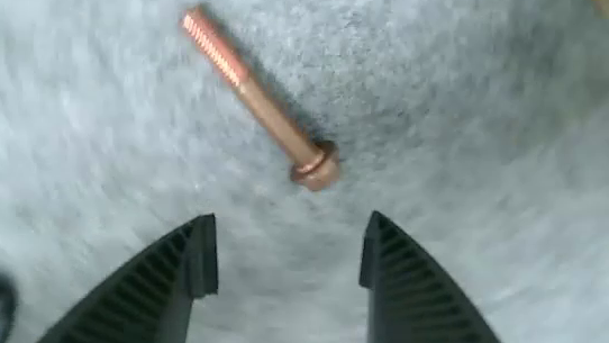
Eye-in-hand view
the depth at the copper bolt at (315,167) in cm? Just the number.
18.0
